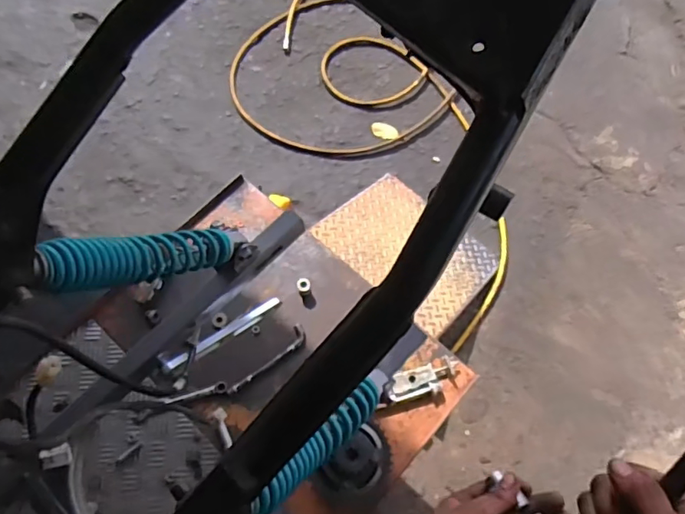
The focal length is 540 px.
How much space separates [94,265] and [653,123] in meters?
1.742

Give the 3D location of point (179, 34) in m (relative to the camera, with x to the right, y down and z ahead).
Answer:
(-0.543, -0.742, 1.802)

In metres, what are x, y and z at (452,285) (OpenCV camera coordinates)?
(0.284, 0.074, 1.384)

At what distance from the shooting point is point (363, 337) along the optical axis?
0.257m

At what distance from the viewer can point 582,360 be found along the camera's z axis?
136.9cm

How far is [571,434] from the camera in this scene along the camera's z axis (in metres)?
1.325

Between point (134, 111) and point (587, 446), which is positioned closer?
point (587, 446)

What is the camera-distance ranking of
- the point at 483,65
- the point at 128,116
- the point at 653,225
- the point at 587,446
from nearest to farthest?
1. the point at 483,65
2. the point at 587,446
3. the point at 653,225
4. the point at 128,116

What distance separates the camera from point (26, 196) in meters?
0.333

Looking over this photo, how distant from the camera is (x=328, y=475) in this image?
0.856m

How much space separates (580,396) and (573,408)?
0.118ft

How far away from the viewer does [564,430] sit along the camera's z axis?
1326mm

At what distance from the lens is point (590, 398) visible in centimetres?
134.9

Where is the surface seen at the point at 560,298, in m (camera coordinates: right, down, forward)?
(0.581, 0.109, 1.434)

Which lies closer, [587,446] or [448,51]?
[448,51]

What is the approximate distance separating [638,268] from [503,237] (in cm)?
37.1

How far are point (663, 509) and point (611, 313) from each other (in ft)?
3.748

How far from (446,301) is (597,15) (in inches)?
48.59

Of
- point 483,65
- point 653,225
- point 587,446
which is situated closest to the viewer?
point 483,65

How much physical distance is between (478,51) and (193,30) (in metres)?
1.802

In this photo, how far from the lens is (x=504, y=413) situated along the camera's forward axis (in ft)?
4.376

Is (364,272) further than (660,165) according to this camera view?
No

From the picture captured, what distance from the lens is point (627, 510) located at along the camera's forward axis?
376mm
